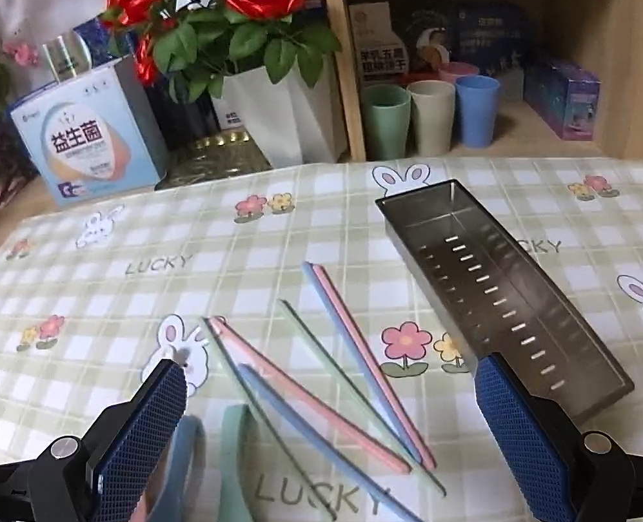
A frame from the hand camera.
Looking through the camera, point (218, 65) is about 42.9 cm away.
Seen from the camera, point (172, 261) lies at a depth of 45.8 cm.
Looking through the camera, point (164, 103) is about 68.4 cm away.
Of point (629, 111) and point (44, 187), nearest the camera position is point (629, 111).
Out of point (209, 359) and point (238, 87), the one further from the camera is point (238, 87).
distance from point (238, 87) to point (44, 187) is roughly 70.5 cm
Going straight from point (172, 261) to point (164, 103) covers 39.9 cm.
